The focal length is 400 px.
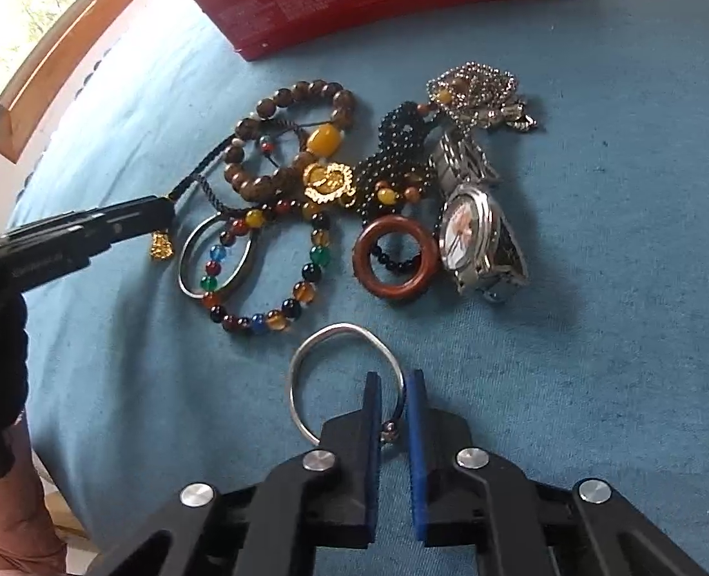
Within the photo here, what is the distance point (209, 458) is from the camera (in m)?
0.153

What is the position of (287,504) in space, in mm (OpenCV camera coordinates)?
(-13, 40, 65)

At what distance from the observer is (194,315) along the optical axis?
18.3cm

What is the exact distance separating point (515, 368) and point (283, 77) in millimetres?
213

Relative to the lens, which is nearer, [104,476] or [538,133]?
[538,133]

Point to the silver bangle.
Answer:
(341,338)

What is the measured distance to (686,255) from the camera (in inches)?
3.74

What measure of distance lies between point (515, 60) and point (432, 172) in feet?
0.254

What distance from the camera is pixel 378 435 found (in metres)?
0.095

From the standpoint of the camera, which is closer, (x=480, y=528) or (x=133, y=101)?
(x=480, y=528)

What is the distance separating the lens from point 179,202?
0.735 feet

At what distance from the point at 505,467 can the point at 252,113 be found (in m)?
0.216

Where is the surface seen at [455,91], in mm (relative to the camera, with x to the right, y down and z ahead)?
(40, -81, 145)

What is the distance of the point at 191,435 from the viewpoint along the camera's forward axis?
16.1cm

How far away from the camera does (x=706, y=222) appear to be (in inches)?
3.68

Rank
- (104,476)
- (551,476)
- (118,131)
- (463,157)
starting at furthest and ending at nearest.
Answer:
(118,131) > (104,476) > (463,157) > (551,476)

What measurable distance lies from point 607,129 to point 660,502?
0.437 ft

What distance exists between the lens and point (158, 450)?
6.63 inches
